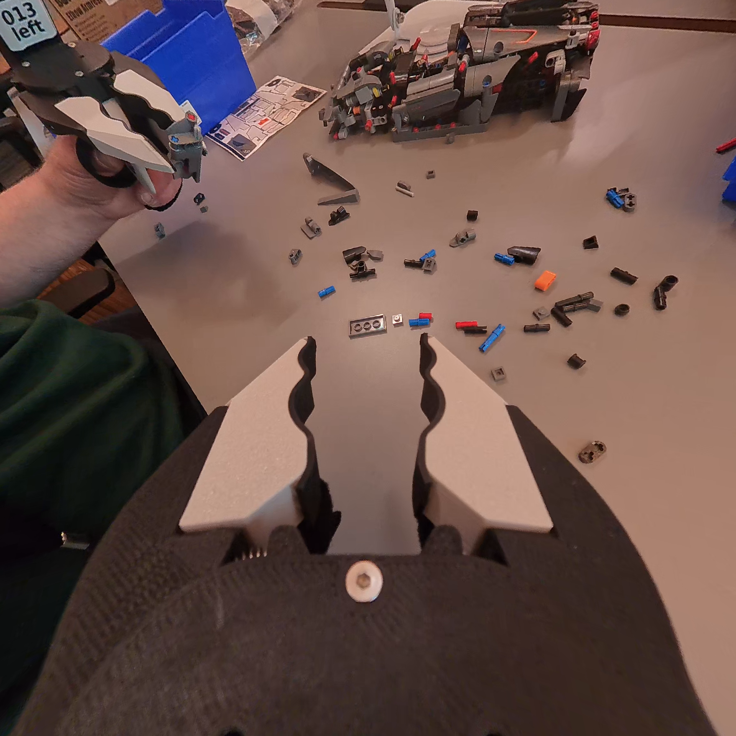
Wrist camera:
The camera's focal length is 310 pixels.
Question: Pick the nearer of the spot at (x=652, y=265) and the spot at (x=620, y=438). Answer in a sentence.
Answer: The spot at (x=620, y=438) is closer to the camera.

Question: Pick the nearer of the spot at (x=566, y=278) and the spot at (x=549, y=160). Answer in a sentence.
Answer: The spot at (x=566, y=278) is closer to the camera.

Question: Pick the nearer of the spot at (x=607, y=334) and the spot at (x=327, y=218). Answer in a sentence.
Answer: The spot at (x=607, y=334) is closer to the camera.

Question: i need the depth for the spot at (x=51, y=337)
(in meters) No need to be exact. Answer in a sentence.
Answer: Its depth is about 0.25 m.

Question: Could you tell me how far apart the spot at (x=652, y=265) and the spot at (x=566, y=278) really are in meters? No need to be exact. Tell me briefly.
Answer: approx 0.05 m

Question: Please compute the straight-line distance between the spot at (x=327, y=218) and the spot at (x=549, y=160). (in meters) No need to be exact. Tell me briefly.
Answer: About 0.22 m apart.

